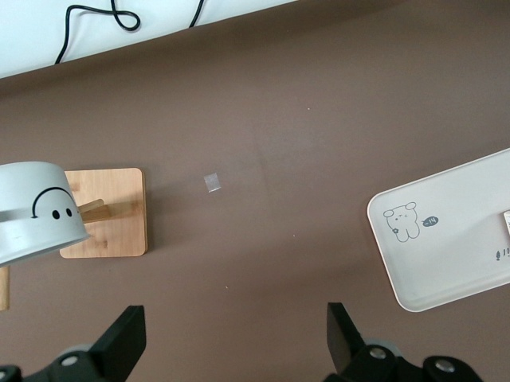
If the goal is to move the gripper away from the small pale scrap at pixel (213,182), is the correct sideways direction left or right?
Options: left | right

right

Does the cup at pixel (35,210) need to be pushed right or left to be horizontally centred in the photo?
Options: right | left

right

Along the camera's depth axis, is the small pale scrap at pixel (213,182) farther or closer than the cup at pixel (35,210)?
Options: farther | closer

farther

Approaching the small pale scrap at pixel (213,182): gripper down or up in the image?
Options: down | up

up

